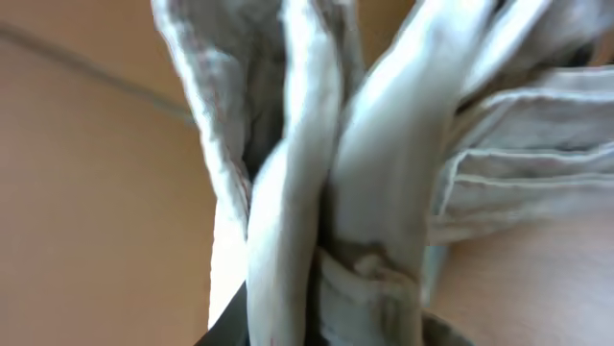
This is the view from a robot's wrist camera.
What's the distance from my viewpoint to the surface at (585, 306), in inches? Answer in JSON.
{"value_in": 12.4}
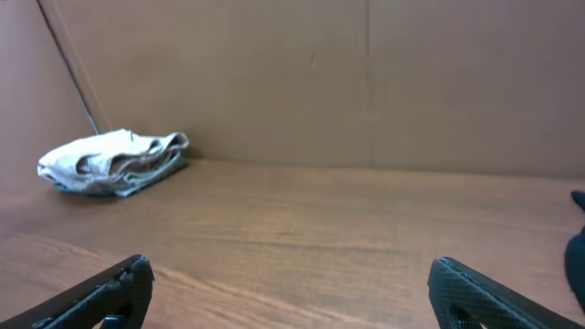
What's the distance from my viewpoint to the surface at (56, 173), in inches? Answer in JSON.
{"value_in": 25.2}
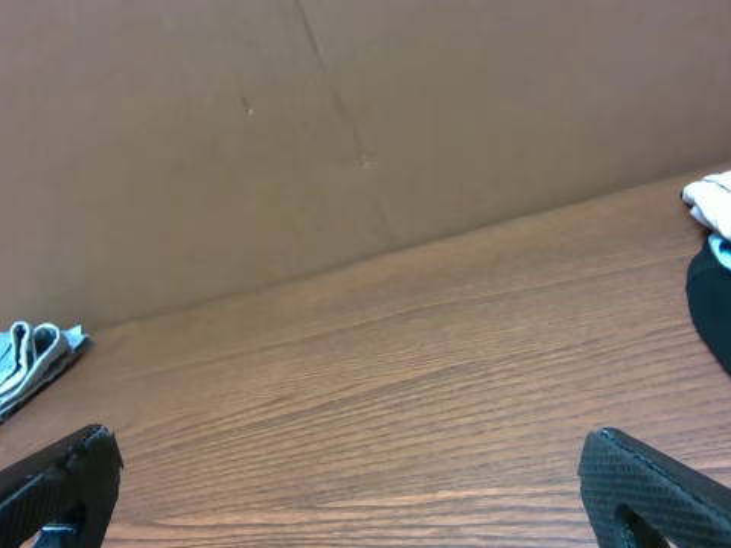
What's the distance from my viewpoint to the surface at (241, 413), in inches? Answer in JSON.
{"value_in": 17.9}
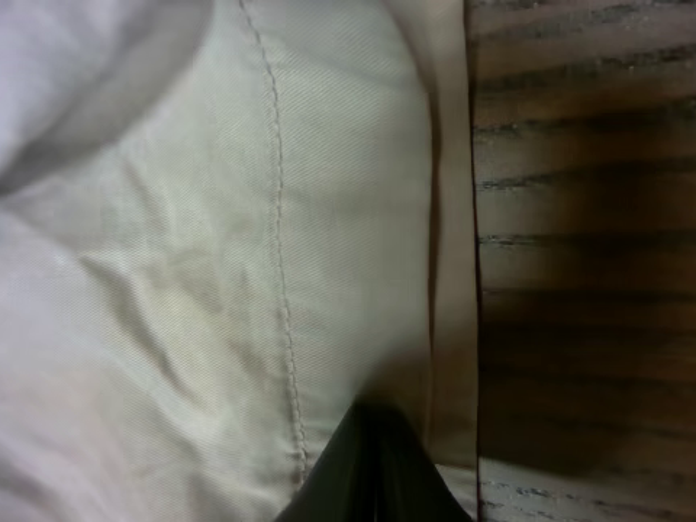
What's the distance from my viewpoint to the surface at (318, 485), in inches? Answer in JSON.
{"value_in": 2.5}
